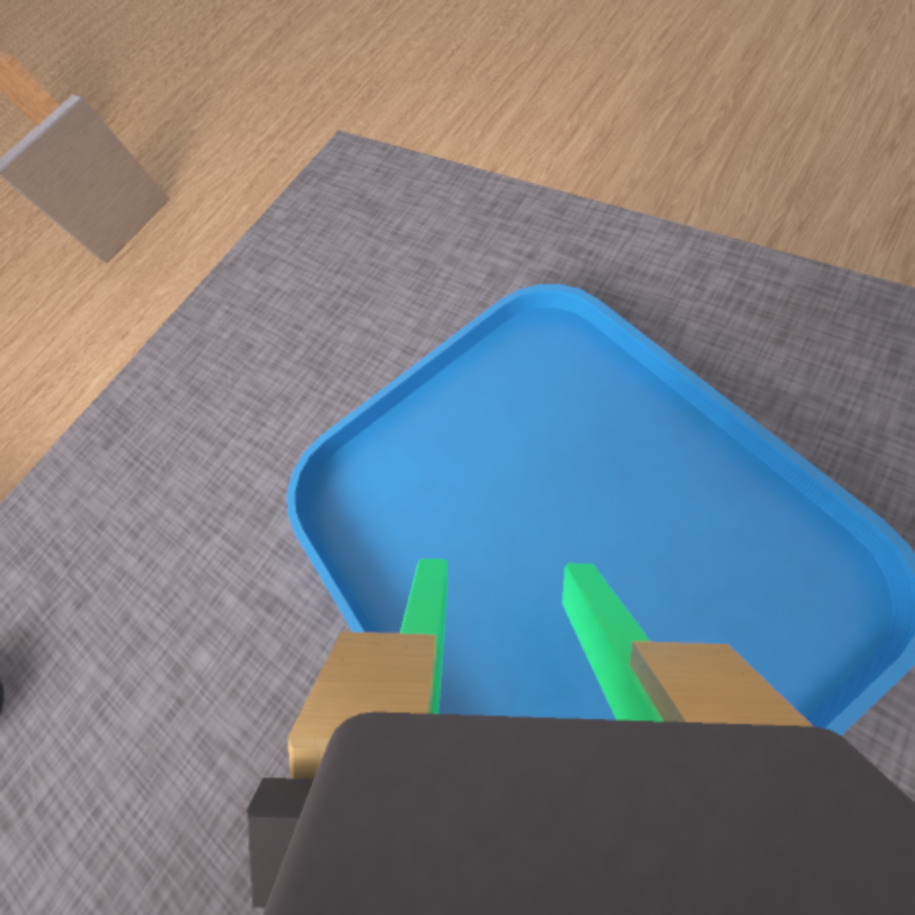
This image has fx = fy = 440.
Given the wrist camera frame, should the end effector be moved up or down to point directly at the spot at (584, 334)?
up
how much do we translate the arm in the plane normal to the approach direction to target the tray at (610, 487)
A rough figure will do.
70 mm to the right / 9 mm up
Is the spot at (605, 223) within a radius of 700 mm around the gripper fingertips?
yes
Give the distance from the end effector fingertips to the spot at (592, 242). A rough figure will do.
275 mm
Depth of the tray from the viewer? A rough figure will do.
253 mm
Give me the side offset to the spot at (584, 334), measured from the fingertips. A rough figure will do.
66 mm to the right
Would the spot at (584, 334) remain out ahead of the end effector after it moves 81 mm forward?
yes
